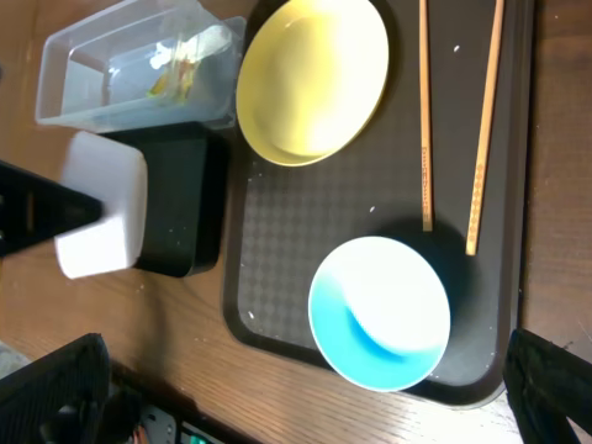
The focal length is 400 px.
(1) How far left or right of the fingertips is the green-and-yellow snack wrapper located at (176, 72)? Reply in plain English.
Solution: I need to move sideways to line up with the green-and-yellow snack wrapper located at (176, 72), and the move is 129 mm to the left.
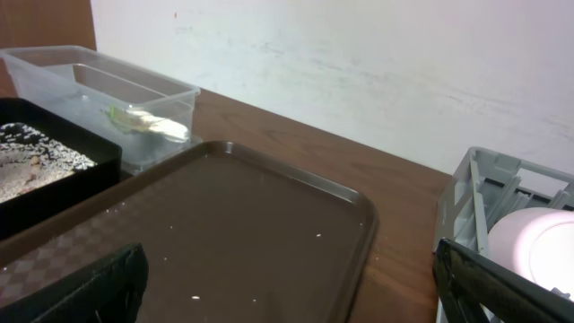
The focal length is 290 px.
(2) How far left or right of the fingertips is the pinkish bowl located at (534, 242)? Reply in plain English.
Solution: I need to move sideways to line up with the pinkish bowl located at (534, 242), and the move is 218 mm to the right.
